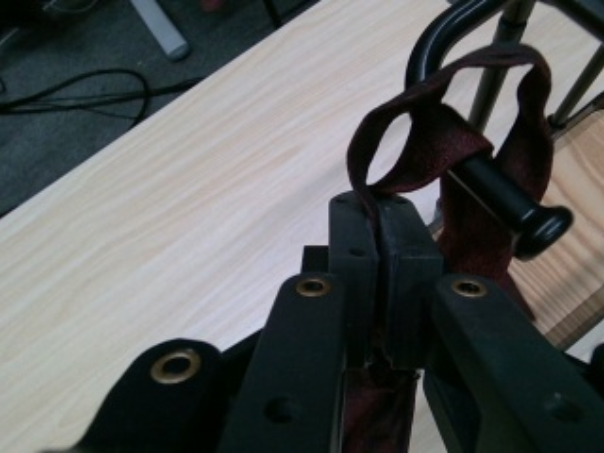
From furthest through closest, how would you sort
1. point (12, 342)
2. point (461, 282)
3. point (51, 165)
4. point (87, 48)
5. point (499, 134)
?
point (87, 48)
point (51, 165)
point (12, 342)
point (499, 134)
point (461, 282)

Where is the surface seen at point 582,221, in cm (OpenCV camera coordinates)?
(17.7, -0.3, 24.2)

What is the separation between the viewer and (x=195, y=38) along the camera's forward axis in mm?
1310

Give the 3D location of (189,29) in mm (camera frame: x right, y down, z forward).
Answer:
(-352, -626, 1332)

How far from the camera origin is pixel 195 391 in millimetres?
58

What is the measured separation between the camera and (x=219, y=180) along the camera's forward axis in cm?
32.6

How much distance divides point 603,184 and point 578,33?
5.46 inches

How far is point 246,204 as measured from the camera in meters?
0.313

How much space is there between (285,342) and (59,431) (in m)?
0.292

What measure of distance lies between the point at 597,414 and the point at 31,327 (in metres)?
0.359

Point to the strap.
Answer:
(431, 142)

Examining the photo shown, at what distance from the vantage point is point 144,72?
130.6cm

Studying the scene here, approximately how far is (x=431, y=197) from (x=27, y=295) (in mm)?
308

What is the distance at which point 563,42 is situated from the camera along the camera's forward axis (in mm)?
302

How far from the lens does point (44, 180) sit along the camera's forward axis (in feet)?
4.046

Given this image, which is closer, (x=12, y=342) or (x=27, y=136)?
(x=12, y=342)

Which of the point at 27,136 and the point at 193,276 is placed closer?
the point at 193,276

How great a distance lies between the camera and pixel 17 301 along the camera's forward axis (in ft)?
1.072
